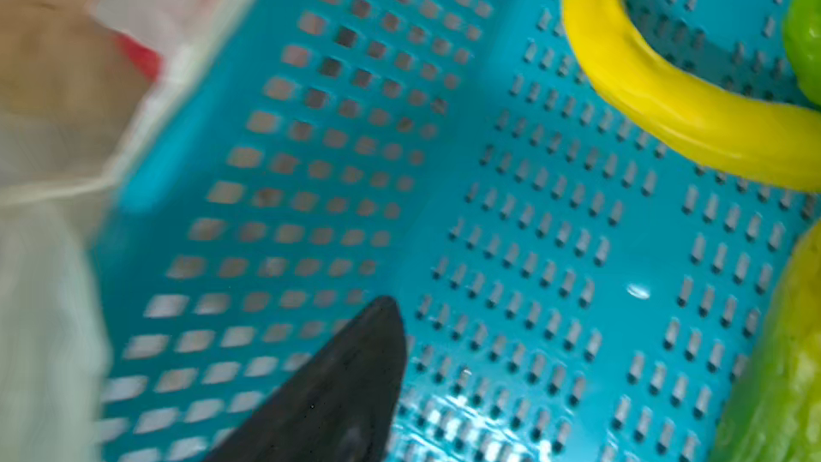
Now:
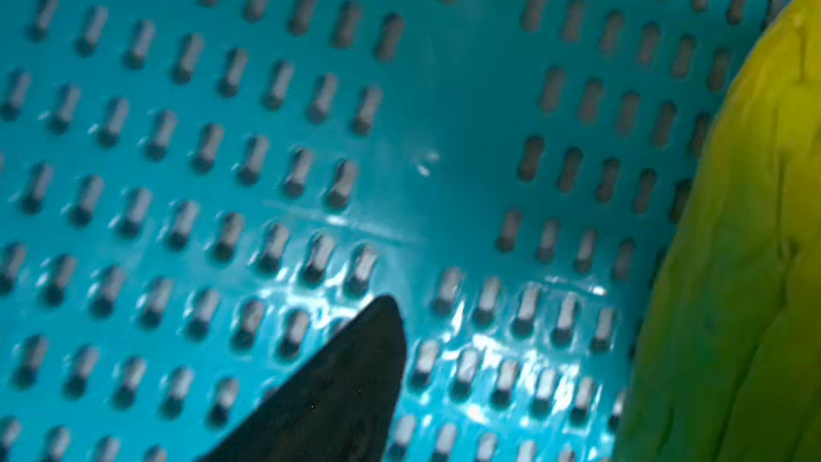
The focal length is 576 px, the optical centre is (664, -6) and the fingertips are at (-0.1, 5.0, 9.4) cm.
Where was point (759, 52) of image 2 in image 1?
[806, 234]
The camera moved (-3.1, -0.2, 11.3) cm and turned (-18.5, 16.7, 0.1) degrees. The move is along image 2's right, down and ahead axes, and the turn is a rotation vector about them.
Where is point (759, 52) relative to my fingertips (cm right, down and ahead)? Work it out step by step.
Match in image 1: (806, 234)
Lens distortion: small
With the camera's turn undone = (806, 234) rotated by (18.5, -16.7, -0.1) degrees = (630, 31)
Parallax in x = 630 - 759 = -129 px
Pixels from centre = 630 - 664 = -34 px
Depth = (focal length · move right - pixels from centre · move ahead) / parallax = (576 · (-3.1) - (-34) · 11.3) / (-129) = (-1785.6 - (-384.2)) / (-129) = -1401.4 / (-129) = 10.9 cm
Right of the camera = (x - centre x) · depth / focal length = (759 - 664) · 10.9 / 576 = 1.8 cm
Down from the camera = (y - centre y) · depth / focal length = (52 - (-6)) · 10.9 / 576 = 1.1 cm
From the fingertips = (right, down, depth) - fingertips = (1.8, 1.1, 10.9) - (-0.1, 5.0, 9.4) = (1.9, -3.9, 1.5) cm
Between the fingers? no
